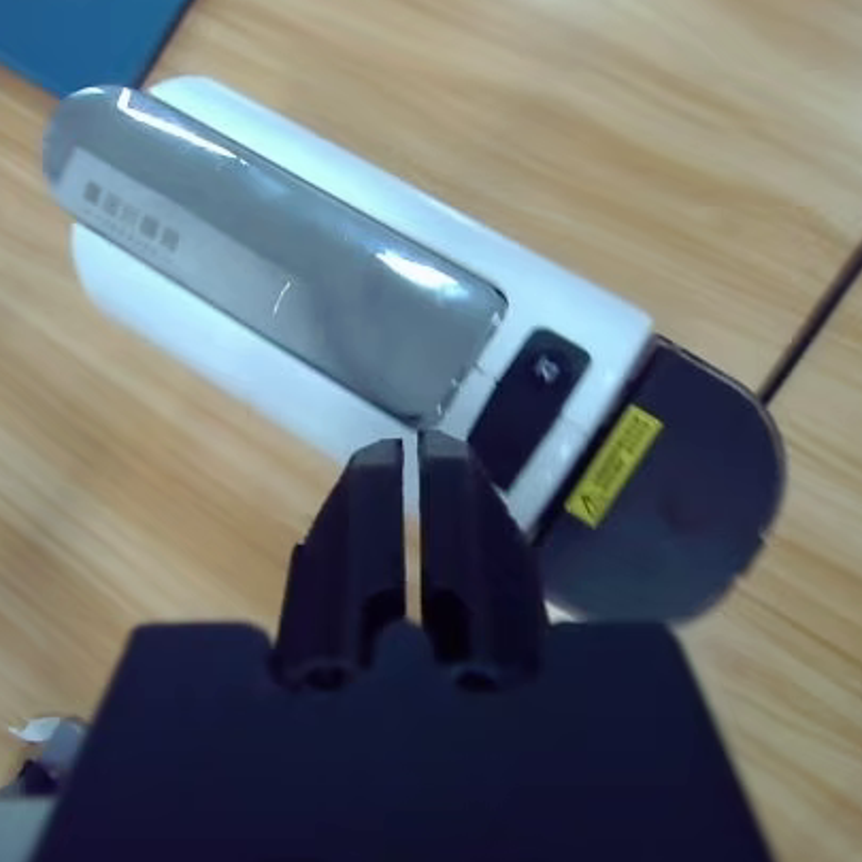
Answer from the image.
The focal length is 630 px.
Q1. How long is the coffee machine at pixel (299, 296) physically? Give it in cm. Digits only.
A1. 28.4

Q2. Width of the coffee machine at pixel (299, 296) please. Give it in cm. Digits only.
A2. 9.1

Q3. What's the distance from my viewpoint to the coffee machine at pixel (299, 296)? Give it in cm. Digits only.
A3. 20.1

